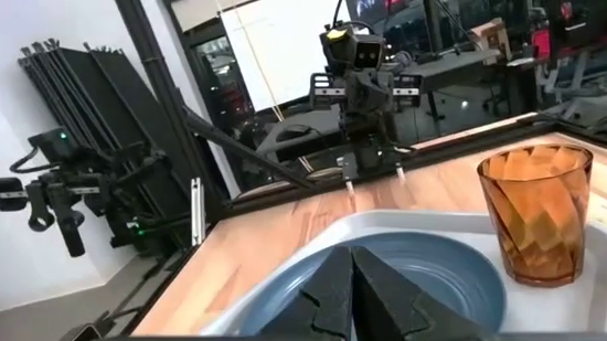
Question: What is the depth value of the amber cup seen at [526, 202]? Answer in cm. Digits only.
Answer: 29.8

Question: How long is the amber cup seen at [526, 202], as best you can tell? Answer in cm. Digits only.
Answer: 13.5

